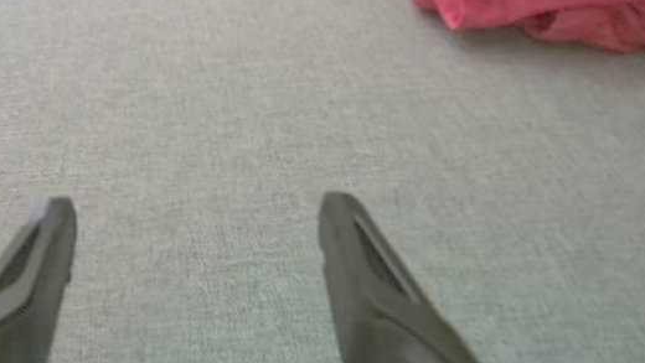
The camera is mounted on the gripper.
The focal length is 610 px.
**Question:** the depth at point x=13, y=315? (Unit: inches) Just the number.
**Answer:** 2.9

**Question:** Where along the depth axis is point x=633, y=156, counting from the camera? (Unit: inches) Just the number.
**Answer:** 9.2

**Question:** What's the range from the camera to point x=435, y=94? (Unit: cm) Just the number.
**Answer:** 25.5

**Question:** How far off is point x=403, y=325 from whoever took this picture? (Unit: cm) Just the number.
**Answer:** 8.3

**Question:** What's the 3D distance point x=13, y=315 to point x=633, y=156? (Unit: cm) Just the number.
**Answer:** 21.7

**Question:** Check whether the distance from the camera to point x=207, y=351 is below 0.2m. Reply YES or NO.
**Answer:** YES

